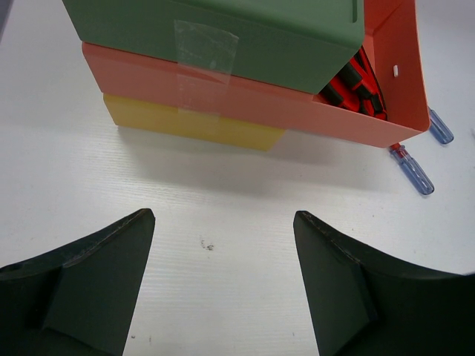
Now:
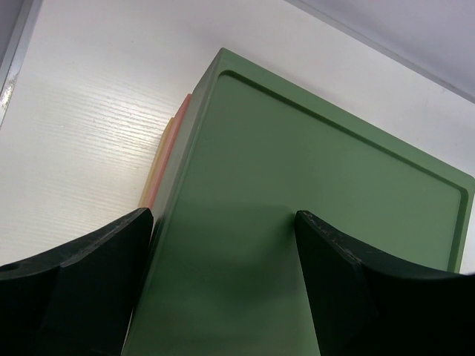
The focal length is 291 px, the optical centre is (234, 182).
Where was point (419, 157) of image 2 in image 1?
out of view
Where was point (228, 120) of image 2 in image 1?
out of view
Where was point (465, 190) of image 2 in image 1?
out of view
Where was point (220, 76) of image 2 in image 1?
out of view
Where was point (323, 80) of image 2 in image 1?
out of view
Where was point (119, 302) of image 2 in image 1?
on the gripper
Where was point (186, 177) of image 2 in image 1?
out of view
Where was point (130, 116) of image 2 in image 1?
out of view
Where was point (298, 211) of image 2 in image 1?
on the gripper
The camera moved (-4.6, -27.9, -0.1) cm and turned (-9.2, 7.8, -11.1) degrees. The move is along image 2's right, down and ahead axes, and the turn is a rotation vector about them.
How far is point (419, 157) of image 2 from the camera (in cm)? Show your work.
Match in image 1: out of view, so can't triangulate
Estimated depth: about 17.9 cm
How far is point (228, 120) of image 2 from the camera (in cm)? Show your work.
Match in image 1: out of view, so can't triangulate
Estimated depth: about 13.7 cm
